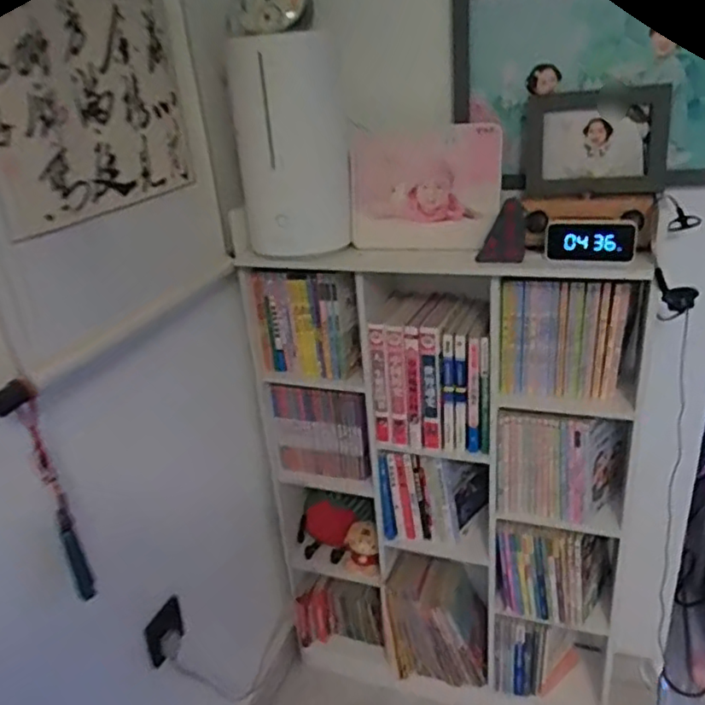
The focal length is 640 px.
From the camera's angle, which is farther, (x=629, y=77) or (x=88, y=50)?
(x=629, y=77)

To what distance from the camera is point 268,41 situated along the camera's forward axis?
1071 millimetres

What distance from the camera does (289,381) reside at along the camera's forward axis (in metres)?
1.334

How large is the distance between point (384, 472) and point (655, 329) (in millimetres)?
580

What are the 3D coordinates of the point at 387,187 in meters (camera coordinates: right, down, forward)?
(0.069, -0.322, 1.252)

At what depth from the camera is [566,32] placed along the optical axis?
3.452 ft

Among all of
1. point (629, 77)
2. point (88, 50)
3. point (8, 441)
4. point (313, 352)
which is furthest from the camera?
point (313, 352)

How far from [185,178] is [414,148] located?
46.9cm

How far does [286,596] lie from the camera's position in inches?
62.03

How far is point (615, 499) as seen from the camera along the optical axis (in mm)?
1221

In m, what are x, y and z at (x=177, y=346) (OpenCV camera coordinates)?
(-0.320, -0.012, 1.176)

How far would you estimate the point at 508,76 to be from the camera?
1099 millimetres

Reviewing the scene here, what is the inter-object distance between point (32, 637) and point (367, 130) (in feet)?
3.202

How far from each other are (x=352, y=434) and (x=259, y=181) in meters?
0.530

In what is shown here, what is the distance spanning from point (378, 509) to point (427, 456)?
0.201 meters

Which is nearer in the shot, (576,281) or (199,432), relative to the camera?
(576,281)

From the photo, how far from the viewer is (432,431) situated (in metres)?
1.218

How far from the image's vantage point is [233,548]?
159.3 cm

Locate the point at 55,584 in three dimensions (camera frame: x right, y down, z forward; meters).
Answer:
(-0.414, 0.324, 0.897)

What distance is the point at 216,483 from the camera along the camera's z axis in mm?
1517

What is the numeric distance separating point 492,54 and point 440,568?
3.603ft

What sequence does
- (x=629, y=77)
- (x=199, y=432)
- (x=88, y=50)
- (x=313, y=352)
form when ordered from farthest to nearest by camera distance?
1. (x=199, y=432)
2. (x=313, y=352)
3. (x=629, y=77)
4. (x=88, y=50)

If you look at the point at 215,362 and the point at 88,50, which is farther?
the point at 215,362
